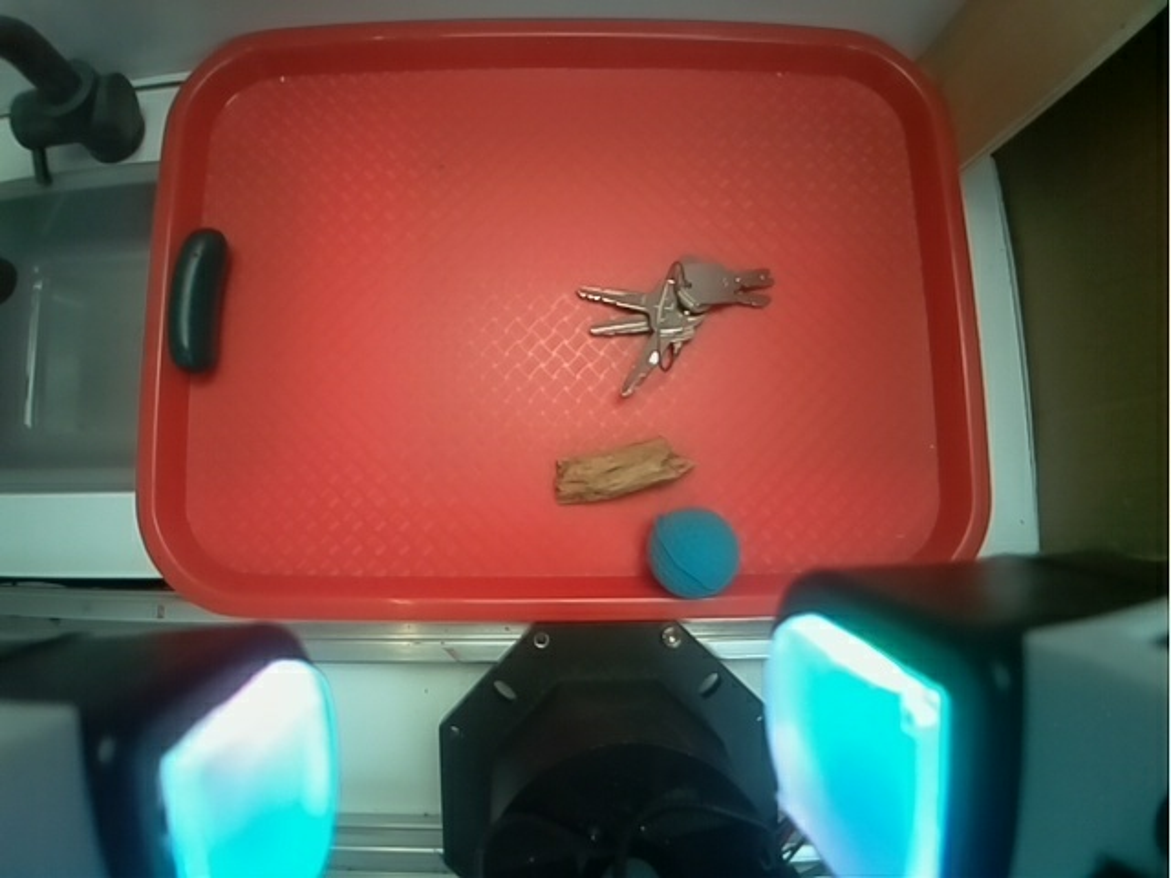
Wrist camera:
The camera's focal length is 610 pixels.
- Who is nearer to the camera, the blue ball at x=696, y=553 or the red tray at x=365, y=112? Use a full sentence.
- Between the blue ball at x=696, y=553 and the red tray at x=365, y=112, the one that comes first in depth is the blue ball.
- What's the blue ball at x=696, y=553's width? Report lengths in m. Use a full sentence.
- To grasp the blue ball at x=696, y=553, the gripper must open about 0.040 metres.
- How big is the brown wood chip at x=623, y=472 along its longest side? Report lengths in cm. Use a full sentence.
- The span of the brown wood chip at x=623, y=472 along its longest direction is 6.3 centimetres.
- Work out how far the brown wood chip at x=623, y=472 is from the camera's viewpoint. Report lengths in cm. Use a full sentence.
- Seen from the camera, the brown wood chip at x=623, y=472 lies at a depth of 28.8 centimetres.
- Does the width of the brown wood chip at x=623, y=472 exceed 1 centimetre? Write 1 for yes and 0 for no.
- 1
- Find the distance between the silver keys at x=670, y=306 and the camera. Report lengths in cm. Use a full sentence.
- The distance from the camera to the silver keys at x=670, y=306 is 29.9 centimetres.
